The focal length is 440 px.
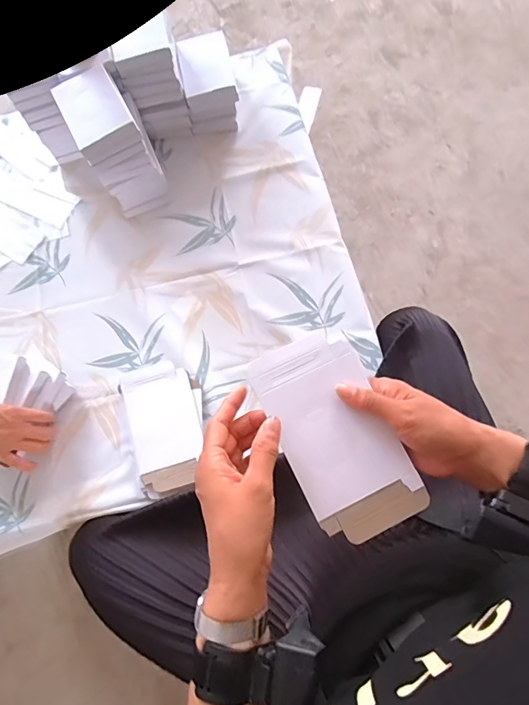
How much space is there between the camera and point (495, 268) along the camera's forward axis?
1244 mm

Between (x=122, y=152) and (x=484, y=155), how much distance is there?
116.4 cm

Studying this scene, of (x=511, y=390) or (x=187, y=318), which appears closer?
(x=187, y=318)

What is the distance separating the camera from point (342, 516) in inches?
15.68

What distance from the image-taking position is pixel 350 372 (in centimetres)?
42.2

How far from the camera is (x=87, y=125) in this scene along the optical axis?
64.1 centimetres

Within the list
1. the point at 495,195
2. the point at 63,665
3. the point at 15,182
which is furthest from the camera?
the point at 495,195

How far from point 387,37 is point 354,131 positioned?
1.473ft

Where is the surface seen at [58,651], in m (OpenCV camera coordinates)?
(-0.483, 0.702, 1.038)

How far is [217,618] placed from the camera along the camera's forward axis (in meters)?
0.325

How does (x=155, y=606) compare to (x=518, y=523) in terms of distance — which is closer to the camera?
(x=518, y=523)

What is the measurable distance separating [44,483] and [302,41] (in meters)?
1.663

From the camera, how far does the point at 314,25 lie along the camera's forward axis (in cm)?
159.8

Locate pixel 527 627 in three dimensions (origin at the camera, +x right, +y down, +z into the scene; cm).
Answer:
(14.3, 14.9, 24.0)

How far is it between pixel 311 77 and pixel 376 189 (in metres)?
0.535

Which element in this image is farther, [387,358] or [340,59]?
[340,59]

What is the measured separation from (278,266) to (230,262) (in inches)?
3.27

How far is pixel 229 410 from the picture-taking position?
0.414 metres

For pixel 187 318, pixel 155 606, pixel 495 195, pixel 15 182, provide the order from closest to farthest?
pixel 155 606
pixel 187 318
pixel 15 182
pixel 495 195

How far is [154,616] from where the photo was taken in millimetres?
557

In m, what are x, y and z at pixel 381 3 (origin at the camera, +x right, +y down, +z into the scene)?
(0.426, -1.269, 1.612)

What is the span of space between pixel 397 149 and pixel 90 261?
106.2 cm

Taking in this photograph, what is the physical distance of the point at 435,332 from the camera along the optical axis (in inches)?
26.77
